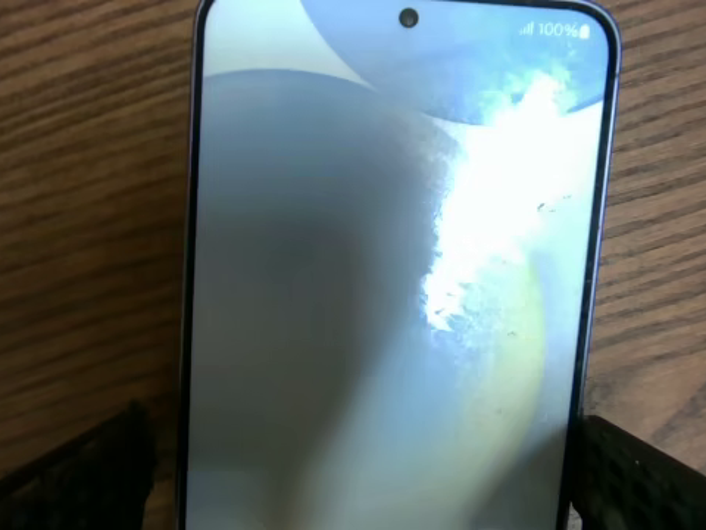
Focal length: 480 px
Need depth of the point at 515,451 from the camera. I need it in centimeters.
8.9
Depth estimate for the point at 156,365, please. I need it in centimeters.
9.7
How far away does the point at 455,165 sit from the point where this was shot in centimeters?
8.4
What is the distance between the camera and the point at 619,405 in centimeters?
9.8
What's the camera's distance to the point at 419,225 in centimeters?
8.5
